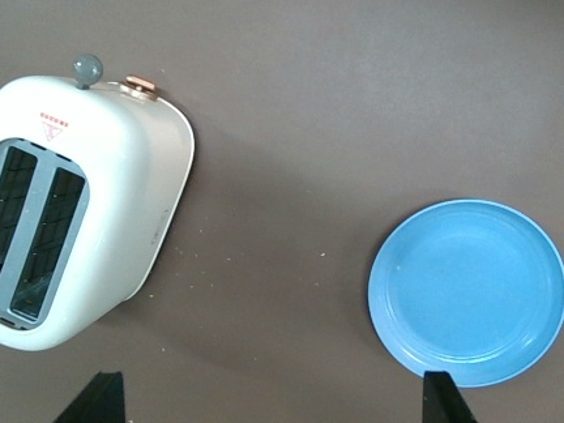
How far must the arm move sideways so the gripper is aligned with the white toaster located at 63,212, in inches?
left: 7.7 inches

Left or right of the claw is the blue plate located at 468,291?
right

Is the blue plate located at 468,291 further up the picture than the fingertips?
yes

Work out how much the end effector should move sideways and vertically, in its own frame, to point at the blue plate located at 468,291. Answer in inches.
right: 7.1 inches and down: 3.0 inches

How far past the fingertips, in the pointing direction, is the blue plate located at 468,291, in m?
0.365 metres

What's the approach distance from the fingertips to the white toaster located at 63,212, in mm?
263 millimetres

